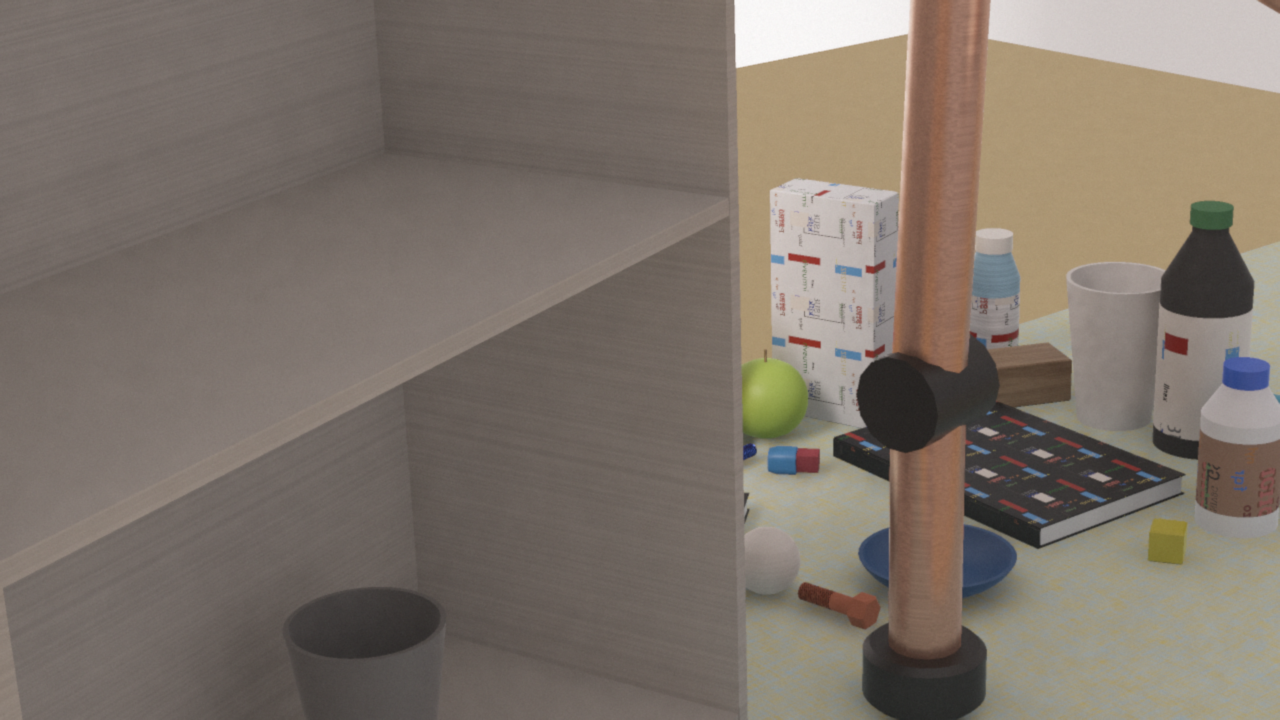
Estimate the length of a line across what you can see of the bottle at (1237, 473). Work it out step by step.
True size ≈ 12.1 cm
Edge pixels: (1237, 357), (1237, 537)
Size in the image = 537 - 357 = 180 px
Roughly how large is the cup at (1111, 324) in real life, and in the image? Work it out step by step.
True size ≈ 13.0 cm
Edge pixels: (1103, 429), (1116, 262)
Size in the image = √((1116 - 1103)² + (429 - 262)²) = 168 px
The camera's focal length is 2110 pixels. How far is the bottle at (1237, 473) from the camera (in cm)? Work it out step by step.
Depth = focal length × true size / size in the image = 2110 × 12.1 / 180 = 141.8 cm
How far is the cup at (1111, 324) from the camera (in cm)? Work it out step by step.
Depth = focal length × true size / size in the image = 2110 × 13.0 / 168 = 163.3 cm
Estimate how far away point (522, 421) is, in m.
1.21
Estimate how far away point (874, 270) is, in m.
1.56
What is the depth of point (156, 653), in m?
1.10
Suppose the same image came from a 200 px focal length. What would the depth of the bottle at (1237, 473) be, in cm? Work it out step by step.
Depth = focal length × true size / size in the image = 200 × 12.1 / 180 = 13.4 cm
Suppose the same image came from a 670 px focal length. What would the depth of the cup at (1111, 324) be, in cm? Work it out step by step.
Depth = focal length × true size / size in the image = 670 × 13.0 / 168 = 51.8 cm
